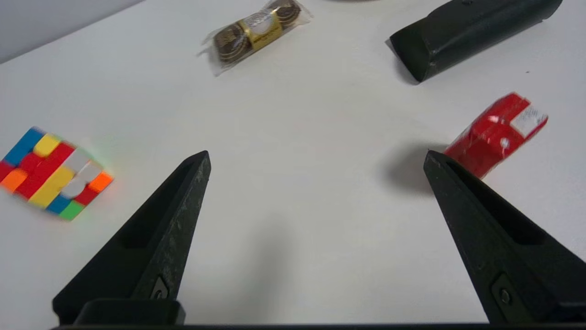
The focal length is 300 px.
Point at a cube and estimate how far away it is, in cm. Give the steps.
Pixel: (51, 174)
Endpoints: (37, 206), (70, 143)
Span in the image = √((70 - 37)² + (206 - 143)²) = 71 px
Physical span ≈ 6.0 cm
Distance from the camera = focal length × physical span / span in the image = 300 × 6.0 / 71 = 25.4 cm
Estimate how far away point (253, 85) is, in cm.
35.2
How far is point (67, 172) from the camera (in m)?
0.26
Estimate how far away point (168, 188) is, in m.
0.10
